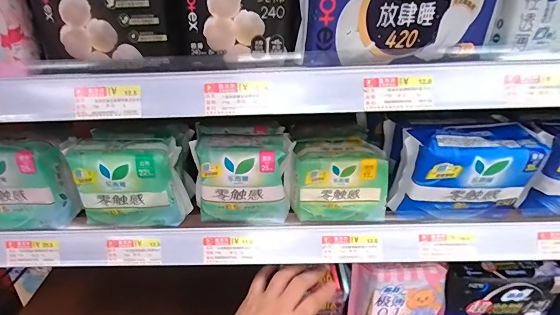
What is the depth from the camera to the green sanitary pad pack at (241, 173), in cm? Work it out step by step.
Edges: (190, 147), (292, 147)
True size parallel to the image plane ≈ 11.7 cm
Size in the image = 292 − 190 = 102 px
Focal length ≈ 360 px
Distance from the camera = focal length × true size ÷ size in the image = 360 × 11.7 ÷ 102 = 41.3 cm
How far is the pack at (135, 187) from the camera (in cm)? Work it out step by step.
Edges: (61, 144), (193, 209)
True size parallel to the image plane ≈ 17.3 cm
Size in the image = √((193 − 61)² + (209 − 144)²) = 147 px
Distance from the camera = focal length × true size ÷ size in the image = 360 × 17.3 ÷ 147 = 42.4 cm
